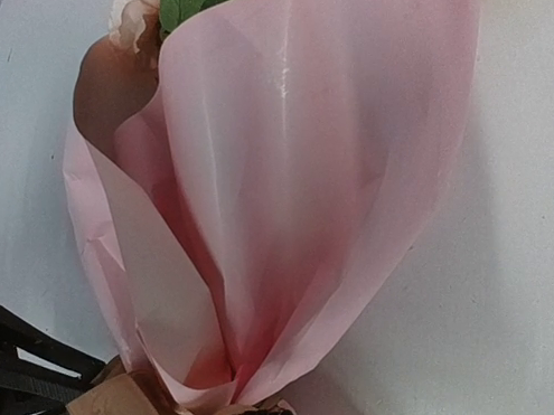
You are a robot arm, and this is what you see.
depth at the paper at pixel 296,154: 4.8 in.
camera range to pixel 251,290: 4.9 in.
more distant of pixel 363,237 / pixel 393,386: Pixel 393,386.
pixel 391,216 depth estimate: 4.9 in.
